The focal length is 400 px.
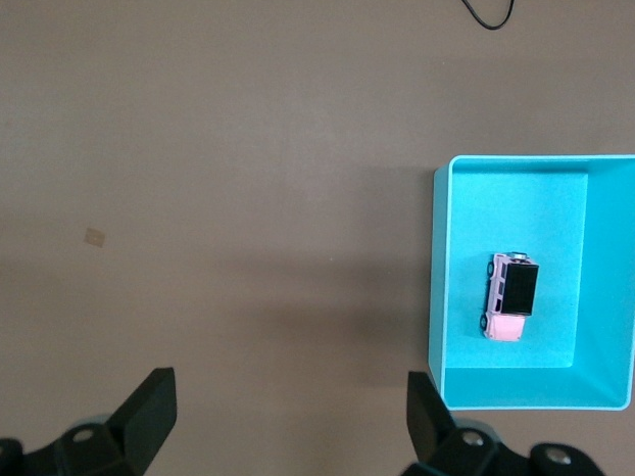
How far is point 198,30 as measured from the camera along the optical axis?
0.551 metres

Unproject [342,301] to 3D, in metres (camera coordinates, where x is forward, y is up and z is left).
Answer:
(0.586, -0.095, -0.037)

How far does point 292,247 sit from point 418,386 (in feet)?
1.485

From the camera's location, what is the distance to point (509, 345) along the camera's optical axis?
0.586 meters

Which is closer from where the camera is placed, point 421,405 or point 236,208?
point 421,405

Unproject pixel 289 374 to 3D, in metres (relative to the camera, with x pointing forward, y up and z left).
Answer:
(0.600, -0.207, 0.043)

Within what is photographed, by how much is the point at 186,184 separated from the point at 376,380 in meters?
0.406

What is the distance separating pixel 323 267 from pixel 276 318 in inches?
4.11

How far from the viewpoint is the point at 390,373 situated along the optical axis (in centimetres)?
59.6

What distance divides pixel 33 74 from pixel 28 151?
0.110 metres

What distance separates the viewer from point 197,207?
1.894 feet

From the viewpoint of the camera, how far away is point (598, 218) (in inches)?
21.16

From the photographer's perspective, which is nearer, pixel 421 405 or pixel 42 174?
pixel 421 405

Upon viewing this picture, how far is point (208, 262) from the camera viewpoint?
585mm

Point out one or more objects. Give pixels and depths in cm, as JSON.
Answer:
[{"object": "bin", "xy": [438, 278], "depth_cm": 52.2}]

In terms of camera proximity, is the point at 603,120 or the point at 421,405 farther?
the point at 603,120

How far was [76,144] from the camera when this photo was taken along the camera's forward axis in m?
0.572

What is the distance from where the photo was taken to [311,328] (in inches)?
23.29
